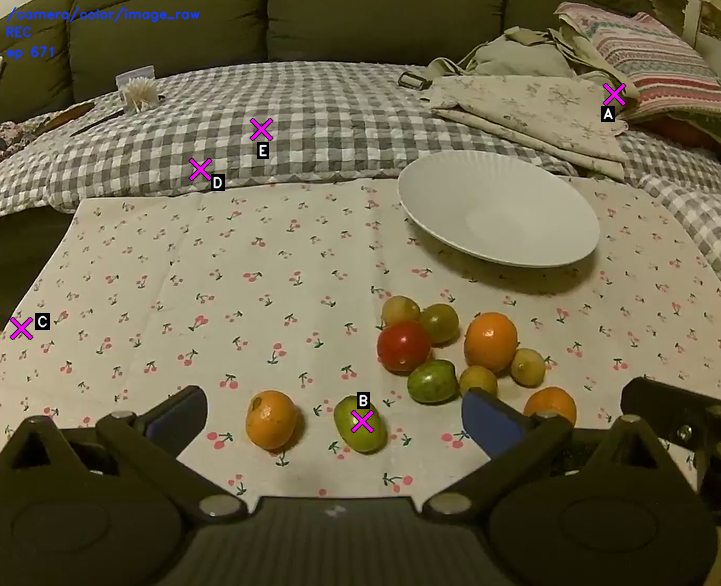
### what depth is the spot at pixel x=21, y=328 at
28.4 cm.

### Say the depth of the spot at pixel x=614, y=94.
51.7 cm.

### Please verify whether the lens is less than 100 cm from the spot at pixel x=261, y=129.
Yes.

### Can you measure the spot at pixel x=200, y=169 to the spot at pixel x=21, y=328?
28.1 cm.

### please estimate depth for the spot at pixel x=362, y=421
21.9 cm.

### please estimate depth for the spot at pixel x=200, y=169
43.5 cm.

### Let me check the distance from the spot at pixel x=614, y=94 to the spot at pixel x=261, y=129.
59.6 cm.

